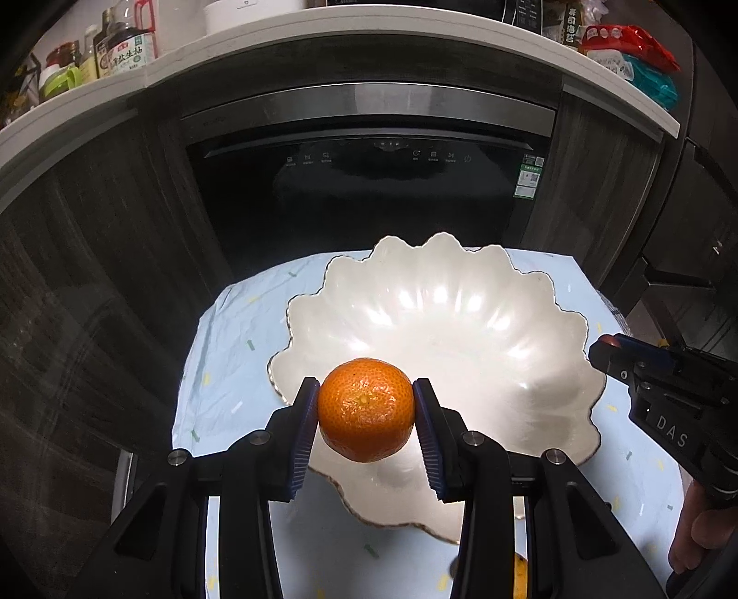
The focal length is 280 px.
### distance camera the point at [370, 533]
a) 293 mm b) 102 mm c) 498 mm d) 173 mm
d

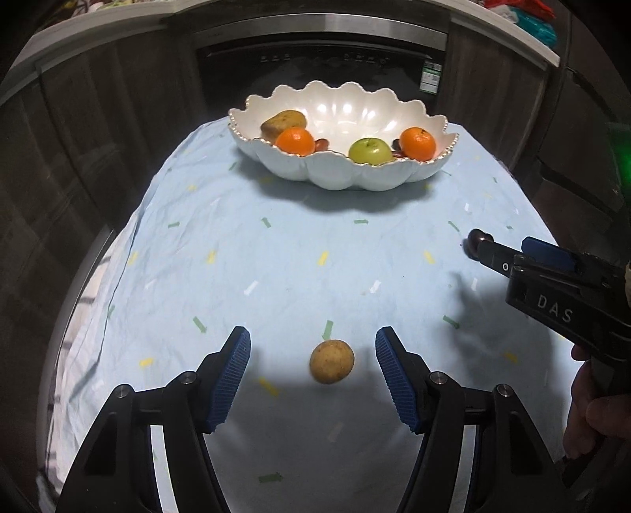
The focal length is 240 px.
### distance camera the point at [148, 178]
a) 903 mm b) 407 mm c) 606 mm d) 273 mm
b

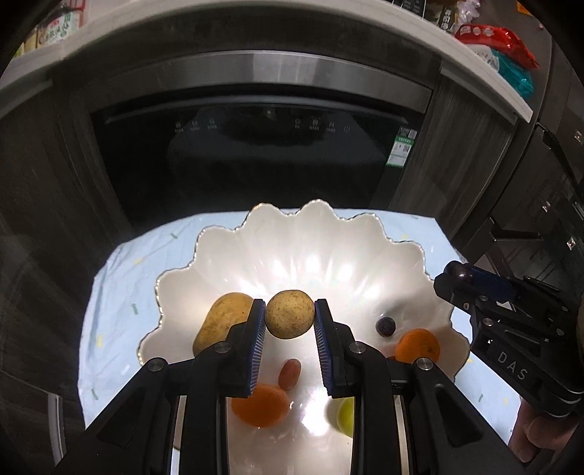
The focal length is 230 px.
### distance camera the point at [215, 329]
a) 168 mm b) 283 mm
a

